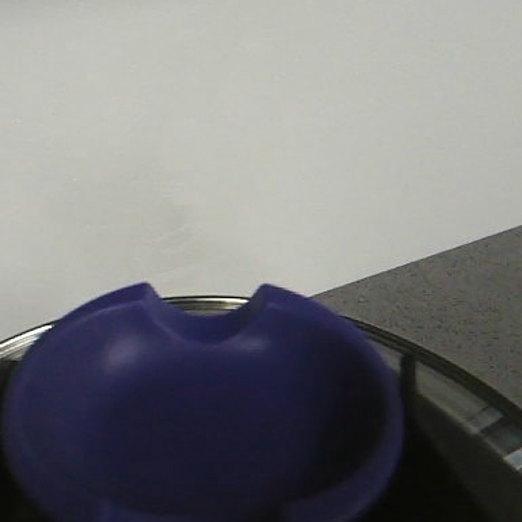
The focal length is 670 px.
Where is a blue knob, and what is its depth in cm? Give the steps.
Pixel: (193, 442)
Edge pixels: (2, 425), (401, 429)
Size in the image = sqrt((401 - 2)^2 + (429 - 425)^2) = 399 px
Real size: about 5.3 cm
Distance from the camera = focal length * real size / size in the image = 670 * 5.3 / 399 = 8.9 cm
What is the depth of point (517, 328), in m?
0.456
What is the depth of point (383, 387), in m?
0.096
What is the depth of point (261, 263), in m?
0.466
